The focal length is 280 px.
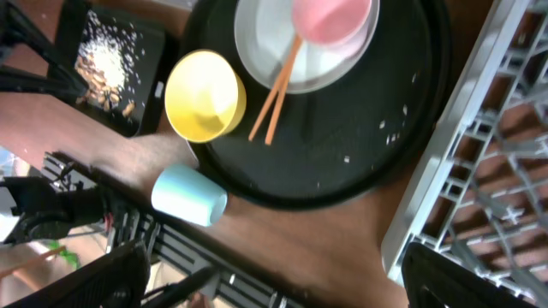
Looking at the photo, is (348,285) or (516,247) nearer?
(516,247)

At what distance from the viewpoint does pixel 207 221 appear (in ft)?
1.216

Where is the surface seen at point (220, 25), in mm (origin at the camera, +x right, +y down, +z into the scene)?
(-76, -192, 413)

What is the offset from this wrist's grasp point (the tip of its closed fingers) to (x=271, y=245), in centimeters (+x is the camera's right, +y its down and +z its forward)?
(-0.1, 9.4, 29.4)

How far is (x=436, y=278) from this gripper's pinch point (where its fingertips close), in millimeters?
49

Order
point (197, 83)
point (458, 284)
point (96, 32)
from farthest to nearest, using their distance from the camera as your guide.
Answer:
point (96, 32)
point (197, 83)
point (458, 284)

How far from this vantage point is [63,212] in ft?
1.330

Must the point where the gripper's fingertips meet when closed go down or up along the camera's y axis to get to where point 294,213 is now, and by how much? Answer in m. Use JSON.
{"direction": "down", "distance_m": 0.046}

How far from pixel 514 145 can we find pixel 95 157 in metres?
0.636

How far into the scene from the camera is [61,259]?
1948 millimetres

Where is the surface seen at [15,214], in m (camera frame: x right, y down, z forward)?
(-0.322, 0.076, 0.346)

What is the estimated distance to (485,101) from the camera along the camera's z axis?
281mm

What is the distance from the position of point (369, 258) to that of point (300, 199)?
10.9 cm

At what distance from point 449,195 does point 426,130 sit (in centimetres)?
7.1

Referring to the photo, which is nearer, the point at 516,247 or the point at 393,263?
the point at 393,263

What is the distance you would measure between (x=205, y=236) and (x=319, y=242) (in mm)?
181

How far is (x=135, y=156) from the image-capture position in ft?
1.621

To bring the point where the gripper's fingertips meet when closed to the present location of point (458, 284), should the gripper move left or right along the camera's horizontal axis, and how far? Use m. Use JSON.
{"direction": "right", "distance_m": 0.046}

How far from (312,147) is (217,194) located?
0.144 metres

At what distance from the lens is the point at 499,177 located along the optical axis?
0.277 metres

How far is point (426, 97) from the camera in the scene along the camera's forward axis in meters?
0.302

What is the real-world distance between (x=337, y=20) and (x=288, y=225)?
25.5cm

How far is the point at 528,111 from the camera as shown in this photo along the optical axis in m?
0.265

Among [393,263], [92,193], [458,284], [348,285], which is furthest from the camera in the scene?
[92,193]

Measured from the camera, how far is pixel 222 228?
0.421m

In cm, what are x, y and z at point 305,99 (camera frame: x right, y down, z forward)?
(4.4, -7.0, 36.2)
